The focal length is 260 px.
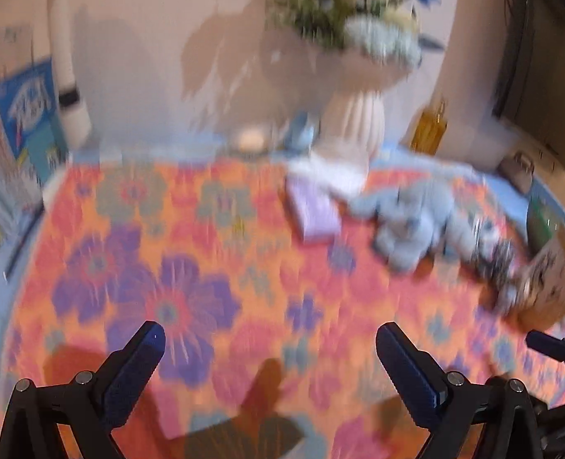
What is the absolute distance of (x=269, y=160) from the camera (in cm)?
34.7

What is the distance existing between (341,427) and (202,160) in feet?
1.10

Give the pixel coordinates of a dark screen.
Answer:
[552, 77]

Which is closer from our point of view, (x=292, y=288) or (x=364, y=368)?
(x=364, y=368)

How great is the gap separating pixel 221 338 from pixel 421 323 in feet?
0.58

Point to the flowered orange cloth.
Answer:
(229, 288)

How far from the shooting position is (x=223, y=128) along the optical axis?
0.40 m

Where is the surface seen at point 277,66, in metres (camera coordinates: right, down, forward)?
(-0.004, -0.253, 0.338)

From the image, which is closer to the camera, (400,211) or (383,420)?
(383,420)

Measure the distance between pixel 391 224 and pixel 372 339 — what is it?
0.381ft

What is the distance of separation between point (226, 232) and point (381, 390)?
0.650ft

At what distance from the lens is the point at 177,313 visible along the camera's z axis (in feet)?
0.59

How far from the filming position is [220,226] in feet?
0.82

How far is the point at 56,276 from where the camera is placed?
0.583 ft

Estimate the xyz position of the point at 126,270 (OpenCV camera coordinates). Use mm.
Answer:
(-142, 35, 199)

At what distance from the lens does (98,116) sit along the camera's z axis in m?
0.31

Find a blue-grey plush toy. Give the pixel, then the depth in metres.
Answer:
(408, 221), 0.232 metres

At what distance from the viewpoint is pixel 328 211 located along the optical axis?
25.8 centimetres

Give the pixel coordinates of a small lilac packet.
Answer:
[314, 213]

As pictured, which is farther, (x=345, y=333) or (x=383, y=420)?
(x=345, y=333)

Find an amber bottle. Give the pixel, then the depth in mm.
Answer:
[430, 129], 424 mm

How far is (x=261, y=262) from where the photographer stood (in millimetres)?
226
